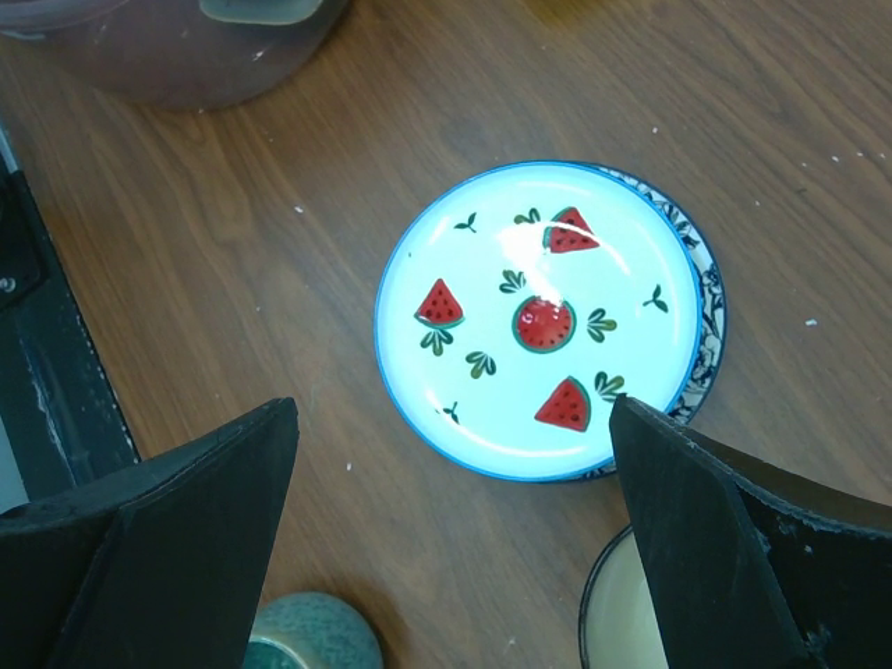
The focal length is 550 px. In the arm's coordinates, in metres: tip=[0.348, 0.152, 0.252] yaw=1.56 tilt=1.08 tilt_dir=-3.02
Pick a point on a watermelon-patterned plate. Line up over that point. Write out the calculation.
Watermelon-patterned plate: pixel (540, 296)
Going straight down, the gripper lands at: (533, 429)
Error right in the picture ≈ 0.006 m
Error up in the picture ≈ 0.085 m
Picture right, in the arm's axes = (cos(yaw), sin(yaw)) = (cos(1.56), sin(1.56)) = (0.011, 1.000)
Picture up, in the arm's axes = (-sin(yaw), cos(yaw)) = (-1.000, 0.011)
Move = error right × picture right + error up × picture up = 0.006 × (0.011, 1.000) + 0.085 × (-1.000, 0.011) = (-0.085, 0.007) m
Target = tip + move = (0.348, 0.152) + (-0.085, 0.007) = (0.263, 0.159) m
Length of the move = √((-0.085)² + 0.007²) = 0.085 m
Lined up before the move (within 0.02 m)? 0.085 ≥ 0.02, so no
